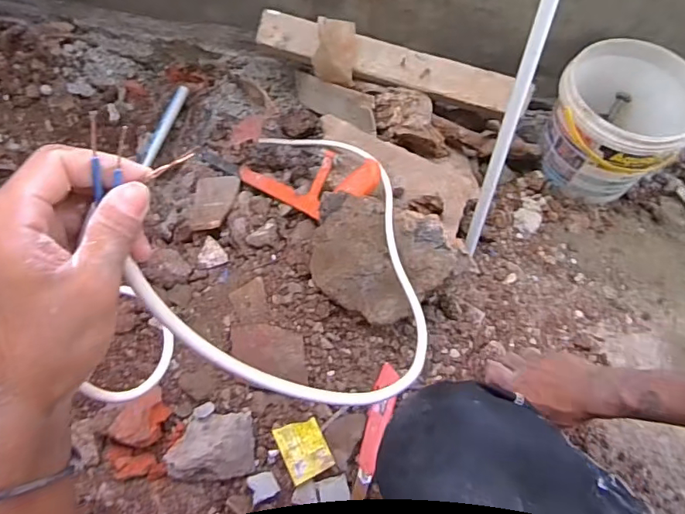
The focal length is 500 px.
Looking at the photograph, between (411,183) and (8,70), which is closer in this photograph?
(411,183)

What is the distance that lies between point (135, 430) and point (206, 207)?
358mm

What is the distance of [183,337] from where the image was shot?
0.298 meters

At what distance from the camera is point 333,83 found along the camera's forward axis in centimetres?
87.5

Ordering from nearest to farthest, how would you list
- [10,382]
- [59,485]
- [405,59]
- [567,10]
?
[10,382], [59,485], [567,10], [405,59]

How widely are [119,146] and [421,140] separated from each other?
2.176 feet

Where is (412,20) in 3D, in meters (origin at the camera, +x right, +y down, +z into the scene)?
(0.119, -0.405, 0.860)

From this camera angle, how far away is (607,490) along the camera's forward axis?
1.163 feet

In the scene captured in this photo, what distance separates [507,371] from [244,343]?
0.350m

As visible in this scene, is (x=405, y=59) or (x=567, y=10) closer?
(x=567, y=10)

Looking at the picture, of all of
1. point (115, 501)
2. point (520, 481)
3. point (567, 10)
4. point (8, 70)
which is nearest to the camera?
point (520, 481)

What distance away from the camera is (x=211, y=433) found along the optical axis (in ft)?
2.201

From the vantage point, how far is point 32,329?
210 millimetres

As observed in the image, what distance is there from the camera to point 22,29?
3.443 feet

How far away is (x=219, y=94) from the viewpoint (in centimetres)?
107.3

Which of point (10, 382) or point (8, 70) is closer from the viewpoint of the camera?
point (10, 382)

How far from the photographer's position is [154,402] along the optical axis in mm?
688

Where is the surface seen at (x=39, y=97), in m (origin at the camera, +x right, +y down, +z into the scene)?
(-0.605, -0.318, 1.003)

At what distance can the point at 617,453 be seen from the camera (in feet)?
2.217

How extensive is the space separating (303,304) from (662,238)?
61.4cm

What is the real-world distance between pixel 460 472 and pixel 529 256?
1.837 ft

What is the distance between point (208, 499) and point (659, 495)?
59.6cm

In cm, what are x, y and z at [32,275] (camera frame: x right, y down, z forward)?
(-13.0, 0.8, 21.1)
